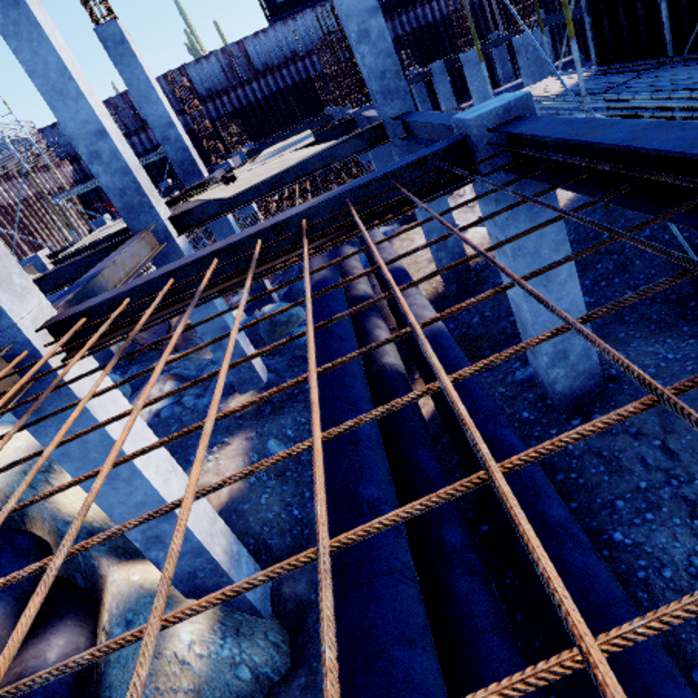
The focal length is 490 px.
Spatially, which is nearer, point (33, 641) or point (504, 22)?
point (33, 641)

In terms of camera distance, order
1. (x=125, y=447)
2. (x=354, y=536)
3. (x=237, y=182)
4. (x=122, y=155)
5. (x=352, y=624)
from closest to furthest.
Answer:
(x=354, y=536) < (x=352, y=624) < (x=125, y=447) < (x=122, y=155) < (x=237, y=182)

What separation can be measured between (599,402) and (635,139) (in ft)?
12.8

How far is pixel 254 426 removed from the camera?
1065 cm

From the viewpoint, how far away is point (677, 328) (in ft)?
20.2

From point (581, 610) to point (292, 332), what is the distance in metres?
10.4

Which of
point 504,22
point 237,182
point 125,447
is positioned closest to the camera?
point 125,447

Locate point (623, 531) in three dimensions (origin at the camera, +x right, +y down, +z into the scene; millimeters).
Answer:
(2386, 1578, 4193)

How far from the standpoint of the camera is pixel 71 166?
31.1 m

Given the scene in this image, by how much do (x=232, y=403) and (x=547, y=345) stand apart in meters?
8.03

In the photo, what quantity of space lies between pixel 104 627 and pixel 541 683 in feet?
23.4

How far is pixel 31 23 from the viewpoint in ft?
25.3

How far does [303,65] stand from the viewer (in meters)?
29.5

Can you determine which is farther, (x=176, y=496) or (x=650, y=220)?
(x=176, y=496)

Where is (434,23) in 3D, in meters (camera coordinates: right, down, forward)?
(5.35, -20.21, 29.01)

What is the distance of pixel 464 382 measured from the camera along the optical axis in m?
5.88

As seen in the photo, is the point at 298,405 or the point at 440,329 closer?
the point at 440,329

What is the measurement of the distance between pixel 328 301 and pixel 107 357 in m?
10.2

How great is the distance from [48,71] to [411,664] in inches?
373

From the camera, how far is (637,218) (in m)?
7.41

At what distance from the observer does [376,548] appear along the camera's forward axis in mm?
3672

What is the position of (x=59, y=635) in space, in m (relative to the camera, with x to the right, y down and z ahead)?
(-3.36, 3.34, 6.41)

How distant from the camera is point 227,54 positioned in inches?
1220
